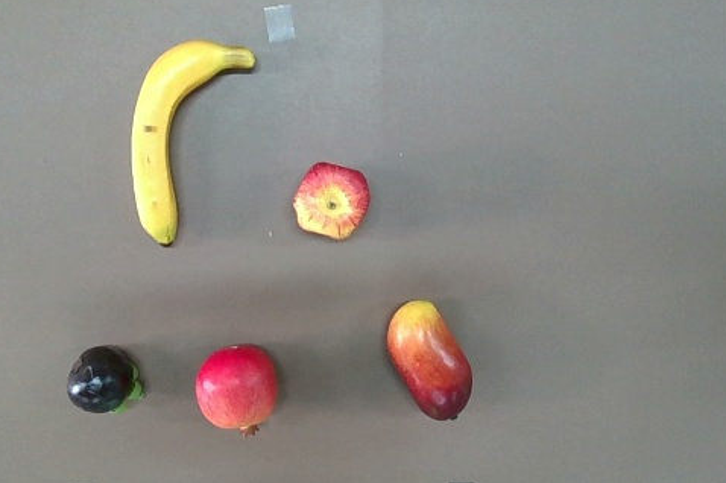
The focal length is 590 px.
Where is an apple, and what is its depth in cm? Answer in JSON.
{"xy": [331, 199], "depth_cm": 49.8}
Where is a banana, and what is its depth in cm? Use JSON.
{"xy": [160, 134], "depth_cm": 51.3}
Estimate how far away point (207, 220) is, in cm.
56.2
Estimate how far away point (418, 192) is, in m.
0.558
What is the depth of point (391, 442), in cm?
61.5
